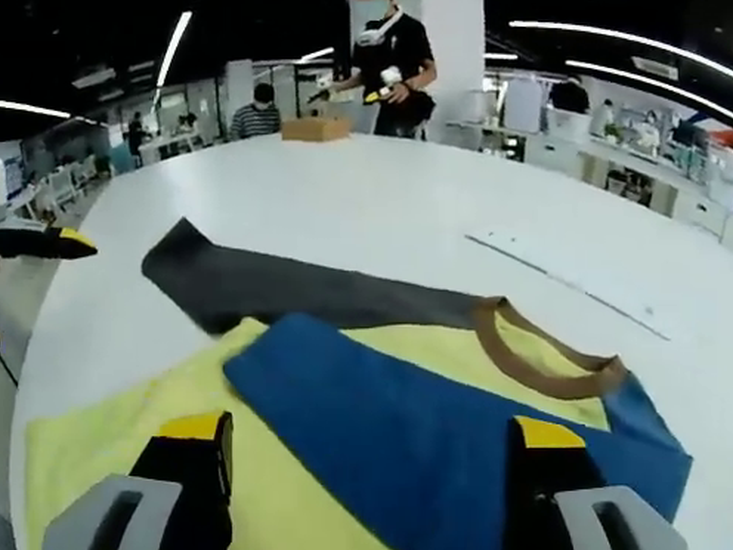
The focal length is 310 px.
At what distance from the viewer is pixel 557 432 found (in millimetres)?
84

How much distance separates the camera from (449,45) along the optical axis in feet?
7.191

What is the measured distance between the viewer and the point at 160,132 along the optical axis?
4.233m

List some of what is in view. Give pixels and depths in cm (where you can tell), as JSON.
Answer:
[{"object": "blue panel", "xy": [423, 438], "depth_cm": 15.8}, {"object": "person", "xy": [386, 55], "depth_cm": 116.2}, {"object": "brown collar", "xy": [543, 354], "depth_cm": 20.3}, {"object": "yellow cloth", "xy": [98, 438]}, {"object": "cardboard box", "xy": [315, 127], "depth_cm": 114.3}, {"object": "thin strip", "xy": [569, 284], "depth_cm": 29.3}]

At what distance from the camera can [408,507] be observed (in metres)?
0.124

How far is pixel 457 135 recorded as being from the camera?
2.584 m

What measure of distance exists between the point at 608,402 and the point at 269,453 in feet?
0.730

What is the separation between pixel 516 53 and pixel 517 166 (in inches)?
239.23

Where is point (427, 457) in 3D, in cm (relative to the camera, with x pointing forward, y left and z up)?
(14.8, -3.4, -9.9)

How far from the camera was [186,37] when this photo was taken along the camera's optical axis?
10.720 ft

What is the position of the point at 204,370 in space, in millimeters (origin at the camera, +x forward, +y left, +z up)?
(195, 115, -68)

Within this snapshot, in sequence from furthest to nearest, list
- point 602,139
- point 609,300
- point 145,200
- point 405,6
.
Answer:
point 602,139, point 405,6, point 145,200, point 609,300

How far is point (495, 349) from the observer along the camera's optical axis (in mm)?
214

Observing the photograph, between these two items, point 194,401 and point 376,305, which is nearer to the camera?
point 194,401

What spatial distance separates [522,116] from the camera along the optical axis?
1.853 metres

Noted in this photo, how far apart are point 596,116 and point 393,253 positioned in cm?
606.8

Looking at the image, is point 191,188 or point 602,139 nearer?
point 191,188

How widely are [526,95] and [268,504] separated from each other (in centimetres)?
246.2
